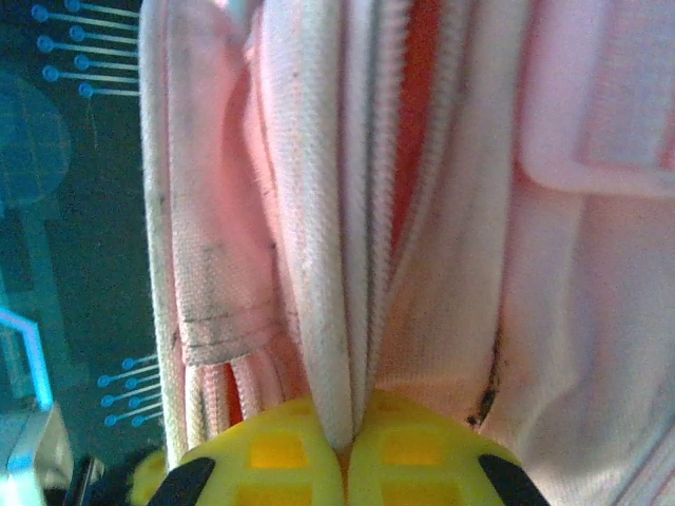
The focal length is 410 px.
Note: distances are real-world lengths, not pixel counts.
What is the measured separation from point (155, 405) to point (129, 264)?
26.2cm

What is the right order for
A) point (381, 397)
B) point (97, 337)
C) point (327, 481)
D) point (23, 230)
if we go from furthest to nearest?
point (97, 337) → point (23, 230) → point (381, 397) → point (327, 481)

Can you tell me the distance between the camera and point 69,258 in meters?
0.613

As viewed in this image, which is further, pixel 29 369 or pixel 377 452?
pixel 29 369

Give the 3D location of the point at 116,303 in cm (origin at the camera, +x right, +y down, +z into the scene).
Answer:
(-36.0, 7.4, 66.3)

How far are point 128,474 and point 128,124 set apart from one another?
21.98 inches

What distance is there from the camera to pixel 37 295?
59.6 centimetres

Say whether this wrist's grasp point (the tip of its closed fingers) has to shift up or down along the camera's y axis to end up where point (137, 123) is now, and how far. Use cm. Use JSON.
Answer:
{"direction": "up", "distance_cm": 24.1}

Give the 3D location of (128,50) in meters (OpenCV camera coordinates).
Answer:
(-0.314, -0.309, 0.609)

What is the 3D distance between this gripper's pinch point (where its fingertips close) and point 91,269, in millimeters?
663

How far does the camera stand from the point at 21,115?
54.9cm

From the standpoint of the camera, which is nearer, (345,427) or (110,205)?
(345,427)

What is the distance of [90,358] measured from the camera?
2.146 ft

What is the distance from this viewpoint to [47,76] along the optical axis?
558 mm

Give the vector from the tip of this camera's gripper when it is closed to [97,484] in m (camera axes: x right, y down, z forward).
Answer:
(-0.131, 0.088, 0.127)

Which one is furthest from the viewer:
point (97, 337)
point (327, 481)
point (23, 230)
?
point (97, 337)

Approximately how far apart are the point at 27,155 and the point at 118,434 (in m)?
0.469

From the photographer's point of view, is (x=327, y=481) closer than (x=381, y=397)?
Yes

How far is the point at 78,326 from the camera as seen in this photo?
63.6 centimetres

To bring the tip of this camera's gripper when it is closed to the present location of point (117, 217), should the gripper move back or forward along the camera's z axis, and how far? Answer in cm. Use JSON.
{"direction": "forward", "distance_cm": 54.9}

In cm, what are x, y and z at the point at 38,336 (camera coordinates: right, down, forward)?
(-44.6, 11.8, 60.6)

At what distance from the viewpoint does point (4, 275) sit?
1.868 ft

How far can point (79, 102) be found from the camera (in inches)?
23.04

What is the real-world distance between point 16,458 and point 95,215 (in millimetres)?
533

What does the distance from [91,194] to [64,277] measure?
0.430 feet

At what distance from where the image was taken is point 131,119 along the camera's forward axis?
628 mm
